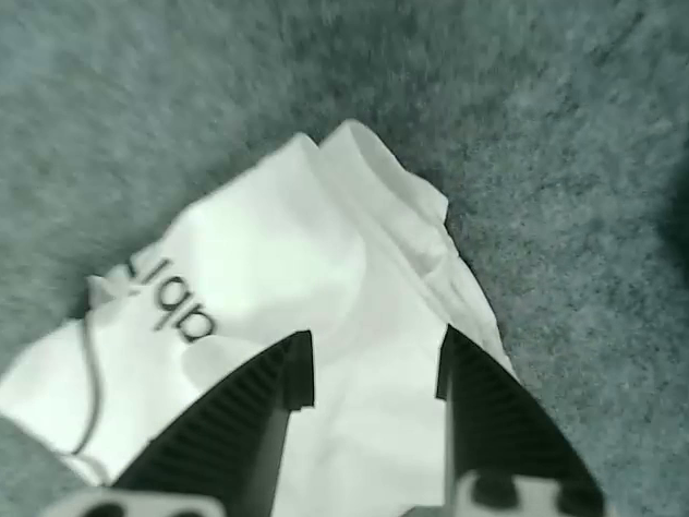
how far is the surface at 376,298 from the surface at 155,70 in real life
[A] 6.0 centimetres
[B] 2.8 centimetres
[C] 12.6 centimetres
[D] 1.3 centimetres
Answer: C
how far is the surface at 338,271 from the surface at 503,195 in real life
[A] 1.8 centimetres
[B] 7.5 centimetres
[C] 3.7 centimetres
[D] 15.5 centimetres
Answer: B
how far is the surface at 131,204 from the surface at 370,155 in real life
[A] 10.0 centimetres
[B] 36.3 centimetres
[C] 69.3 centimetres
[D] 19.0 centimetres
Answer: A
